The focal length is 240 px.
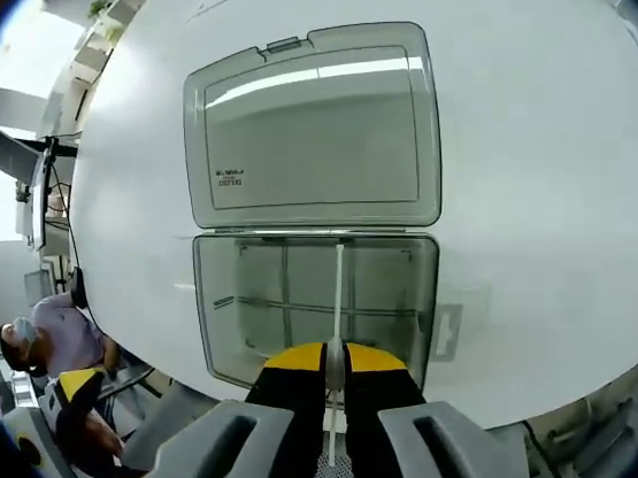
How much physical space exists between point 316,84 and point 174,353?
32.3 centimetres

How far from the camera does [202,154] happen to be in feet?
0.504

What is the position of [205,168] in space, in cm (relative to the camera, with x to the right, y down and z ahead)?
(-8.3, -5.1, 15.7)

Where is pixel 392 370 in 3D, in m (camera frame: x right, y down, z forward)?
(0.028, 0.051, 0.080)

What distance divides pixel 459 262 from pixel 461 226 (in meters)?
0.026

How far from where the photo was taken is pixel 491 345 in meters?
0.145

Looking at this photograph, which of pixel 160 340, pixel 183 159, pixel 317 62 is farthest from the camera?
pixel 160 340

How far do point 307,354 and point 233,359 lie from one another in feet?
0.422

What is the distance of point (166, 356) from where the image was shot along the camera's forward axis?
0.250 m

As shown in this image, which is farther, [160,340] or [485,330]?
[160,340]

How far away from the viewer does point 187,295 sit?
22.8 cm

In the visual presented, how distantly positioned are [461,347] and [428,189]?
12.9 cm

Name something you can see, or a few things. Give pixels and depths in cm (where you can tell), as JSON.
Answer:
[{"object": "lid", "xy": [313, 123], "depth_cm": 13.0}, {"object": "white table", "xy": [537, 129]}, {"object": "thin white divider", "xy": [338, 301]}]

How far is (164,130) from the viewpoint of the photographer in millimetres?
240

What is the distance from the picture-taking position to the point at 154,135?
0.247 metres

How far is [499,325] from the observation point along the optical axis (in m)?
0.144

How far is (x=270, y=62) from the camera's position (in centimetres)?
11.9

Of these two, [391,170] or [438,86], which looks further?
[438,86]
